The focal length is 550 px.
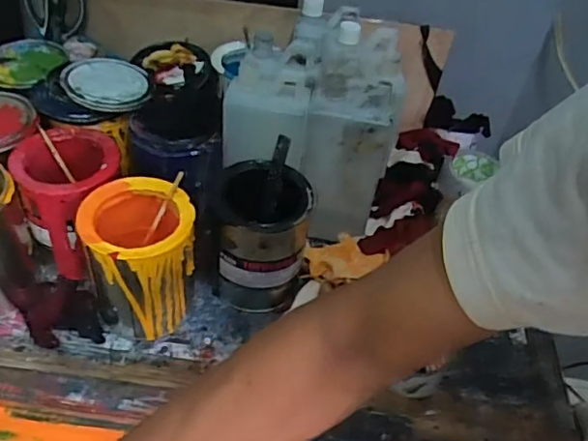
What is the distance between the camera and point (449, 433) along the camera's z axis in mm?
562

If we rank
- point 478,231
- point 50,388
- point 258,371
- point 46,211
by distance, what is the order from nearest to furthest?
point 478,231
point 258,371
point 50,388
point 46,211

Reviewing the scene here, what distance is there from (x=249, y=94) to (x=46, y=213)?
248 mm

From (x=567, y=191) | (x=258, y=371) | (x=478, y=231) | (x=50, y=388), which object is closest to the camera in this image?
(x=567, y=191)

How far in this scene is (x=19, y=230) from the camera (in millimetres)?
595

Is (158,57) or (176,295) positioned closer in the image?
(176,295)

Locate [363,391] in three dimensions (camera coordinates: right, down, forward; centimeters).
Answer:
(4.6, 11.4, 36.7)

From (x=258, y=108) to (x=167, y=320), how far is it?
247 mm

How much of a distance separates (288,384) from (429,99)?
2.021ft

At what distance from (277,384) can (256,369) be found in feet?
0.054

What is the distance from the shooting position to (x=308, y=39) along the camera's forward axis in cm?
70.8

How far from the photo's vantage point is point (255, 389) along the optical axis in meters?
0.359

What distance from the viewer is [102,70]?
2.158 ft

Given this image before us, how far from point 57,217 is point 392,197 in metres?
0.416

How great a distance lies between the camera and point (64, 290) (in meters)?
0.618

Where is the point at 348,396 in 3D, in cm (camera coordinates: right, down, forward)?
(3.7, 11.9, 36.8)

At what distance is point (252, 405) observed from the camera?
1.184ft

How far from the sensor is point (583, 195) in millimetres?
253

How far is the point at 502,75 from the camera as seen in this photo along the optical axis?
0.893 m

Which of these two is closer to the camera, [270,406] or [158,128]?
[270,406]

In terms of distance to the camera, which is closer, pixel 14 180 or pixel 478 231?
pixel 478 231

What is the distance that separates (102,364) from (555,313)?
0.458 metres

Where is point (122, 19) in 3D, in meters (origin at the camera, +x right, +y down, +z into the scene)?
(-0.258, -0.302, 0.824)
